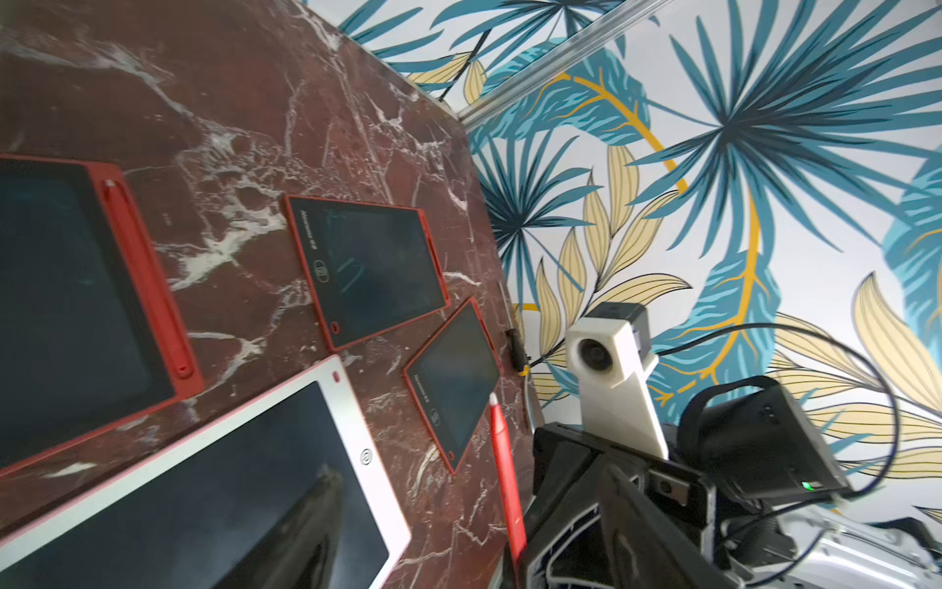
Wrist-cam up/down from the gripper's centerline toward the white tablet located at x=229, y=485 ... down
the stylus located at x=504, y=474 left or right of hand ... right
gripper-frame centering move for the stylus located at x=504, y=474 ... right by 0.014 metres, down by 0.033 metres
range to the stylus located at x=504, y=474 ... 0.133 metres
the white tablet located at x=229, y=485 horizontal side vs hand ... left
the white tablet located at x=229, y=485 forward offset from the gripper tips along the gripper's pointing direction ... 0.076 metres
